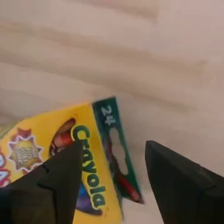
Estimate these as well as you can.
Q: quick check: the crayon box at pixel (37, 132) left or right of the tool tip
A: Left
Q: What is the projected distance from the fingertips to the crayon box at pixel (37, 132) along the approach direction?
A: 0.5 centimetres
